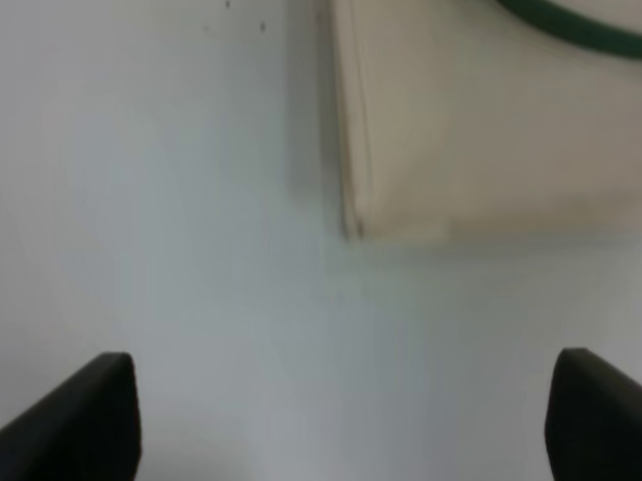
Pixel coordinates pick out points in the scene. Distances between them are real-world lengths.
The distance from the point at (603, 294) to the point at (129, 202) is 28.8cm.
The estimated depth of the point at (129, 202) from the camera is 38.7cm.
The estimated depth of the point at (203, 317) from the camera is 38.5cm.
